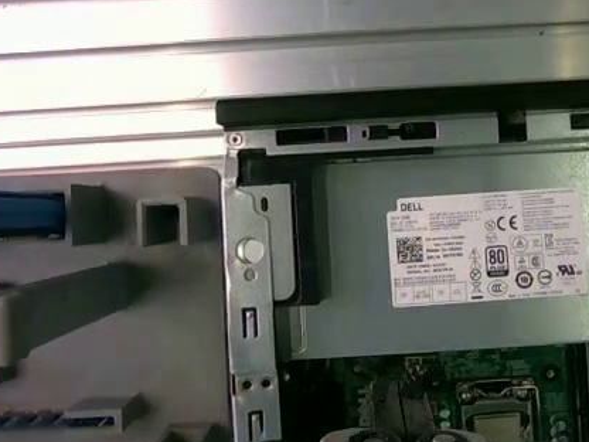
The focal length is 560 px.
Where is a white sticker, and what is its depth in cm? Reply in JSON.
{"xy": [499, 244], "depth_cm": 22.0}
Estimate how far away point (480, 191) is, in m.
0.221
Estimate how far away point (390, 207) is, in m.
0.220
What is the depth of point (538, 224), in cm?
22.0
